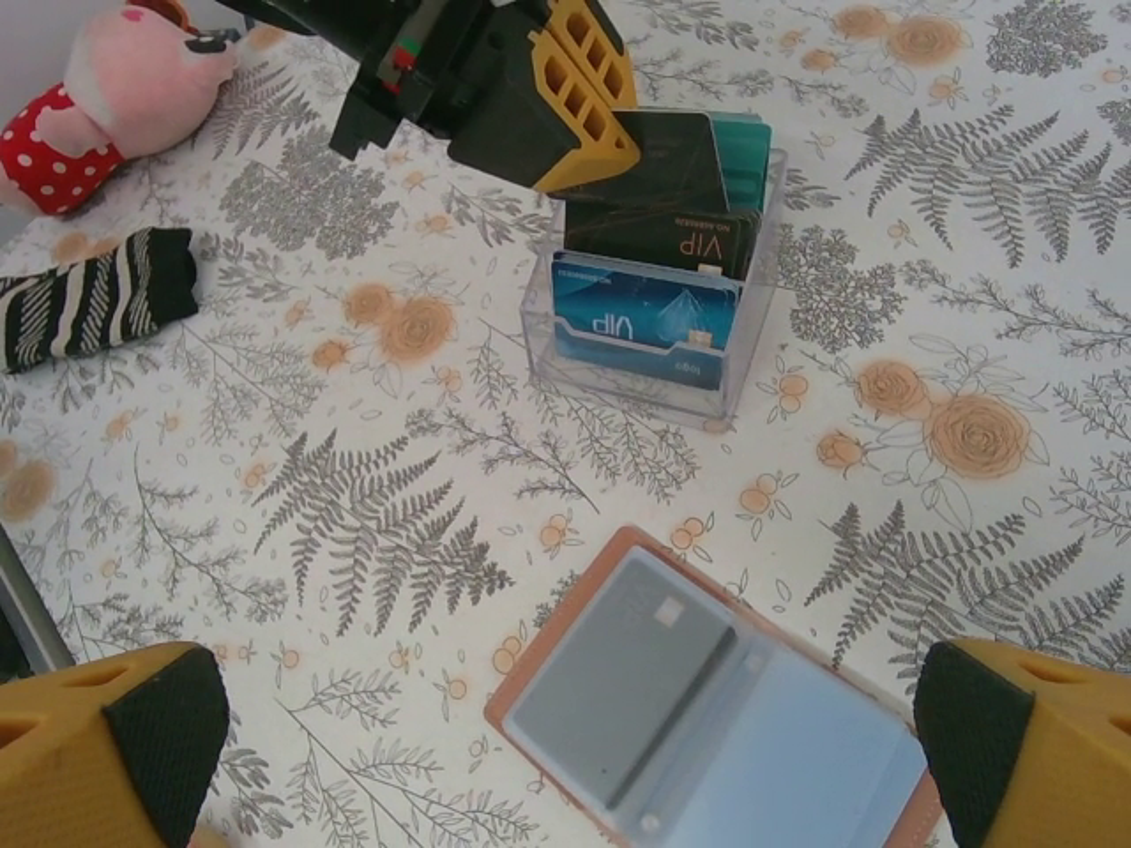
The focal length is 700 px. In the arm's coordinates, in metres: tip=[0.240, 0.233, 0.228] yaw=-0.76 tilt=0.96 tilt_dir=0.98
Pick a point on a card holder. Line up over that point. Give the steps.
Card holder: pixel (774, 755)
Spot straight below the gripper: (701, 745)
Error right in the image: about 0.027 m
Error up in the image: about -0.004 m
Image right, in the arm's axes = (cos(yaw), sin(yaw)) = (cos(-0.76), sin(-0.76)) = (0.725, -0.689)
Image up, in the arm's axes = (-sin(yaw), cos(yaw)) = (0.689, 0.725)
Move = error right * image right + error up * image up = 0.027 * (0.725, -0.689) + (-0.004) * (0.689, 0.725) = (0.017, -0.022) m
Goal = tip + move = (0.240, 0.233) + (0.017, -0.022) = (0.257, 0.211) m
Distance to move = sqrt(0.017^2 + (-0.022)^2) = 0.028 m
Lined up already (within 0.02 m)? 0.028 >= 0.02, so no
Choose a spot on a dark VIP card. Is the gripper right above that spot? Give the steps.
Dark VIP card: pixel (658, 237)
Spot straight below the gripper: (701, 745)
Error right in the image: about 0.005 m (measured in the arm's xy plane; from this camera angle, the point appears left of the landing spot)
Error up in the image: about 0.213 m
Image right, in the arm's axes = (cos(yaw), sin(yaw)) = (cos(-0.76), sin(-0.76)) = (0.725, -0.689)
Image up, in the arm's axes = (-sin(yaw), cos(yaw)) = (0.689, 0.725)
Move = error right * image right + error up * image up = 0.005 * (0.725, -0.689) + 0.213 * (0.689, 0.725) = (0.150, 0.151) m
Goal = tip + move = (0.240, 0.233) + (0.150, 0.151) = (0.390, 0.384) m
Distance to move = sqrt(0.150^2 + 0.151^2) = 0.213 m
Lined up (within 0.02 m)? 0.213 >= 0.02, so no
